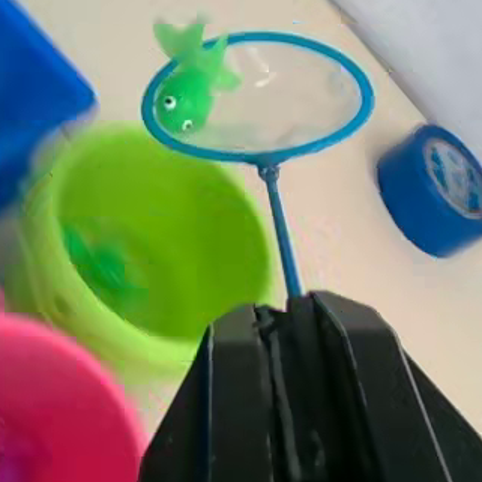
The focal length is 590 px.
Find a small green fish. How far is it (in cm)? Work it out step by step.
Position in the image: (182, 101)
Edges: (168, 76), (236, 76)
Size in pixels = 236 - 168 = 68 px
Physical size ≈ 2.3 cm
Depth = focal length × physical size / size in pixels = 590 × 2.3 / 68 = 20.0 cm
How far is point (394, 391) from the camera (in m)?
0.065
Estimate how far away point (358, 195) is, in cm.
51.2
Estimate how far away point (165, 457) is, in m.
0.063
